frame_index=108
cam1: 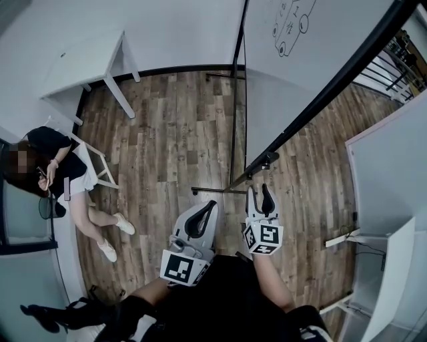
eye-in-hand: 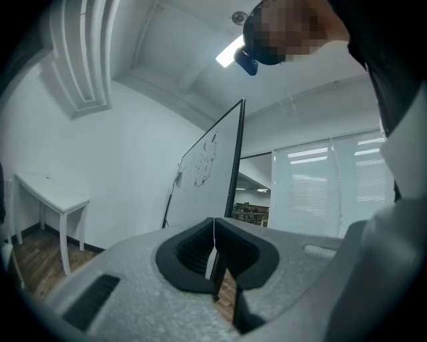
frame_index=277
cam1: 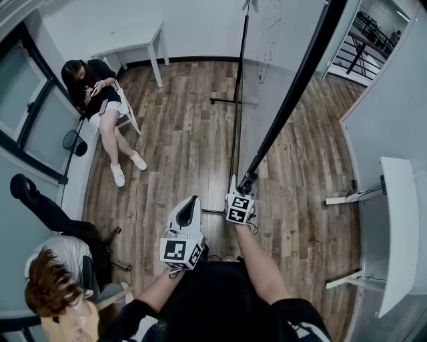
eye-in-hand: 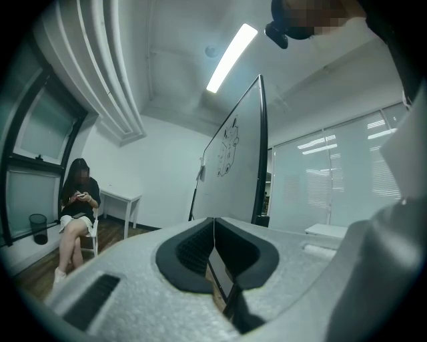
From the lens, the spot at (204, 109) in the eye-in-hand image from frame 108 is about 2.22 meters away.
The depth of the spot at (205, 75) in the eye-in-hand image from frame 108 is 1.69 meters.
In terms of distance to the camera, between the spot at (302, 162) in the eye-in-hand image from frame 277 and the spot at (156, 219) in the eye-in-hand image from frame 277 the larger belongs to the spot at (156, 219) in the eye-in-hand image from frame 277.
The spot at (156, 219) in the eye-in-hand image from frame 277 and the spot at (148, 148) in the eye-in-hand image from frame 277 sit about 1.65 meters from each other.
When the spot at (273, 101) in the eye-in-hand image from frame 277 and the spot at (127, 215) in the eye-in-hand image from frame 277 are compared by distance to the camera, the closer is the spot at (127, 215) in the eye-in-hand image from frame 277.
